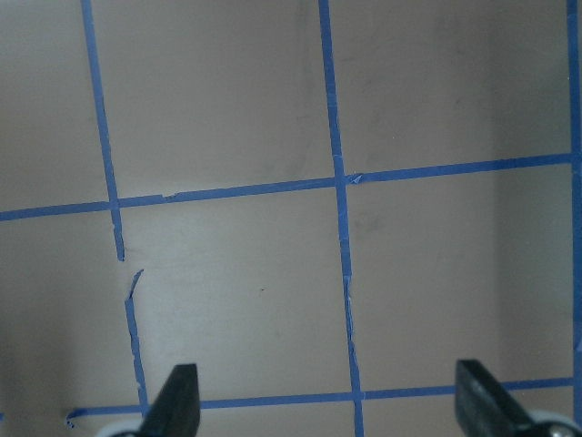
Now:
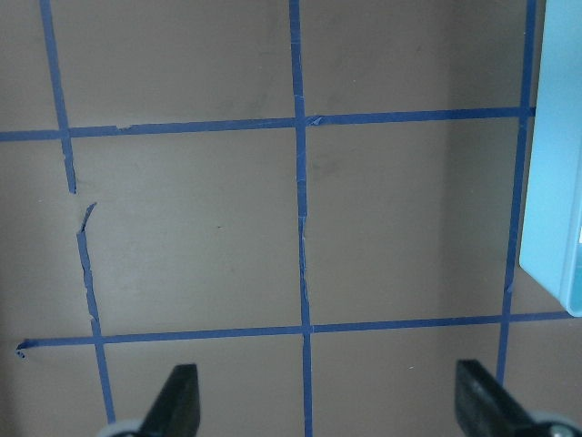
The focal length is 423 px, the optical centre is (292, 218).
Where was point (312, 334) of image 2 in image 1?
[363, 401]
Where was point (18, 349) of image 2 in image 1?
[68, 418]
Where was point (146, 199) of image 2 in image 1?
[191, 264]
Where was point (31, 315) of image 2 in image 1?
[80, 383]
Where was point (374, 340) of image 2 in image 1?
[431, 406]
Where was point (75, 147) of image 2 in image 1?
[124, 217]
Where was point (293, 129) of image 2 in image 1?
[333, 189]
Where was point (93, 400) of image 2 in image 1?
out of view
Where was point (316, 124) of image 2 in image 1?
[356, 182]
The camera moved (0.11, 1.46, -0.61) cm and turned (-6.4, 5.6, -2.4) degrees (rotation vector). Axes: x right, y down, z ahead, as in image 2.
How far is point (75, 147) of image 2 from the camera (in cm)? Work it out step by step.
Match in image 1: (124, 217)
Lens distortion: small
Without the rotation = (124, 217) rotated by (6.4, -5.6, 2.4) degrees = (74, 160)
Shift in y = 160 - 147 = 13 px
Pixels from centre = 160 - 218 = -58 px
Depth = (focal length * move down - pixels from centre * move ahead) / shift = (423 * 1.46 - (-58) * (-0.61)) / 13 = (617.58 - 35.38) / 13 = 582.2 / 13 = 44.8 cm
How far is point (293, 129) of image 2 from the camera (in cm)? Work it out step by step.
Match in image 1: (333, 189)
Lens distortion: small
Without the rotation = (333, 189) rotated by (6.4, -5.6, 2.4) degrees = (294, 142)
Shift in y = 142 - 129 = 13 px
Pixels from centre = 142 - 218 = -76 px
Depth = (focal length * move down - pixels from centre * move ahead) / shift = (423 * 1.46 - (-76) * (-0.61)) / 13 = (617.58 - 46.36) / 13 = 571.22 / 13 = 43.9 cm
